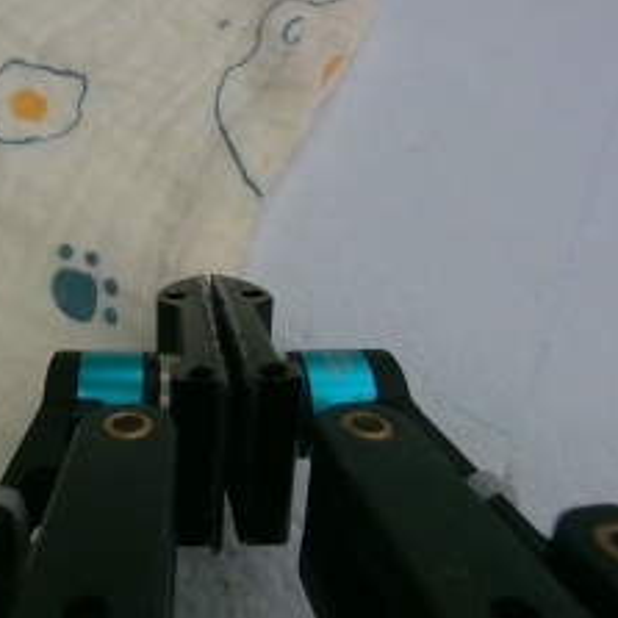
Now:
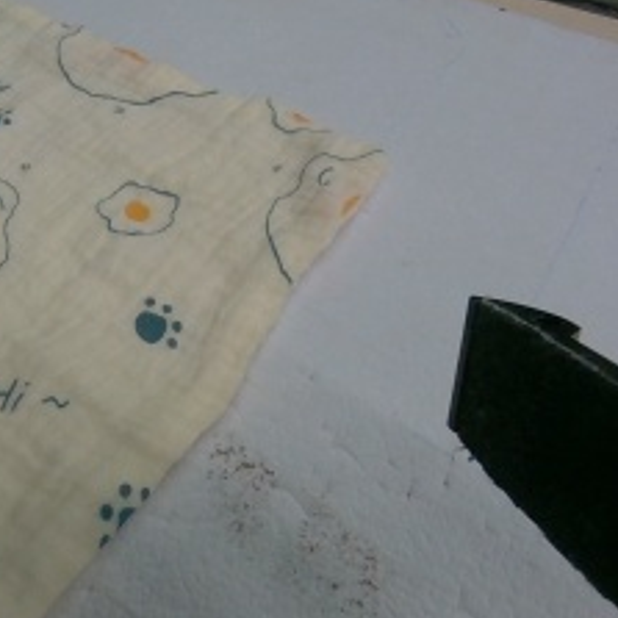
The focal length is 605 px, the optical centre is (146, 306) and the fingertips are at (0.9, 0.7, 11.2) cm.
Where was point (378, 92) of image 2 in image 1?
out of view
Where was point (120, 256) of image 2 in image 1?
[12, 179]
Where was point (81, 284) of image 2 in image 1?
out of view
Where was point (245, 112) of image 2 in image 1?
out of view
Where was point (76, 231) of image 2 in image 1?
out of view
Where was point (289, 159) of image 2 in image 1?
[239, 8]
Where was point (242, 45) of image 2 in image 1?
out of view
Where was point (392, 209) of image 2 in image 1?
[387, 72]
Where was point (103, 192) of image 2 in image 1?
out of view
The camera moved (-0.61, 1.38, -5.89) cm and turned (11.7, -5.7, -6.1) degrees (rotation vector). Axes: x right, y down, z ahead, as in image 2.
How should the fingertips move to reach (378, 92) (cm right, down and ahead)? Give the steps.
Same point in image 1: out of view, so can't triangulate
Depth: about 25.6 cm
Right of the camera = (x - centre x) * depth / focal length = (378 - 146) * 25.6 / 605 = 9.8 cm
Down from the camera = (y - centre y) * depth / focal length = (92 - 306) * 25.6 / 605 = -9.1 cm
Offset = (right, down, depth) - fingertips = (9.8, -9.1, 25.6) - (0.9, 0.7, 11.2) = (8.9, -9.8, 14.4) cm
Would the fingertips close on that exact spot? no
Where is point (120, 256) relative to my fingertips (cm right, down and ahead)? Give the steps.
Same point in image 1: (12, 179)
Lens distortion: small
With the camera's turn undone = (12, 179) rotated by (-11.7, 5.7, 6.1) degrees = (84, 295)
Shift in y = 295 - 256 = 39 px
Pixels from centre = 295 - 306 = -11 px
Depth = (focal length * move down - pixels from centre * move ahead) / shift = (605 * 1.38 - (-11) * (-5.89)) / 39 = (834.9 - 64.79) / 39 = 770.11 / 39 = 19.7 cm
Right of the camera = (x - centre x) * depth / focal length = (120 - 146) * 19.7 / 605 = -0.8 cm
Down from the camera = (y - centre y) * depth / focal length = (256 - 306) * 19.7 / 605 = -1.6 cm
Offset = (right, down, depth) - fingertips = (-0.8, -1.6, 19.7) - (0.9, 0.7, 11.2) = (-1.7, -2.3, 8.5) cm
Would the fingertips close on that exact spot? no
